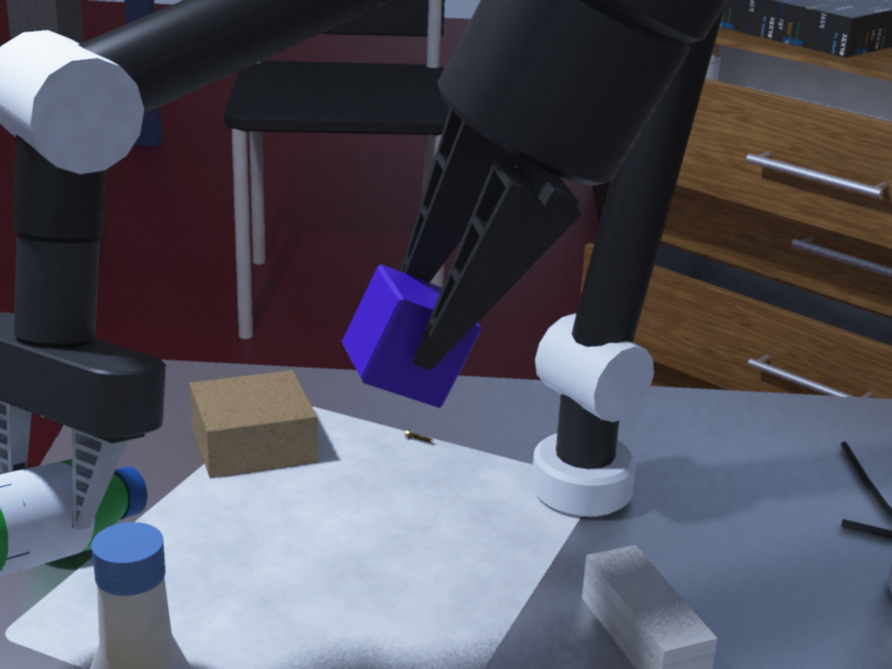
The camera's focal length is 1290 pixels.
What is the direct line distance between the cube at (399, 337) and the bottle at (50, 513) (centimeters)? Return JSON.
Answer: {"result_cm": 34.2}
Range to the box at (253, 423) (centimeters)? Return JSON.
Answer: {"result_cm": 101.6}
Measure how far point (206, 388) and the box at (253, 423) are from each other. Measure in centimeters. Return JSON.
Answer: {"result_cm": 7.1}
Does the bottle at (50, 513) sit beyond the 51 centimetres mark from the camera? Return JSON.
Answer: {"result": true}
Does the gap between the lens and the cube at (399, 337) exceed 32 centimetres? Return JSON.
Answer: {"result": true}
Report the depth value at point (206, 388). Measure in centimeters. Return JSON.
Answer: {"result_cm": 106.4}
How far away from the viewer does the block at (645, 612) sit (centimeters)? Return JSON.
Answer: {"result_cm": 83.5}
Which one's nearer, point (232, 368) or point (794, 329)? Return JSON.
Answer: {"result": "point (232, 368)"}
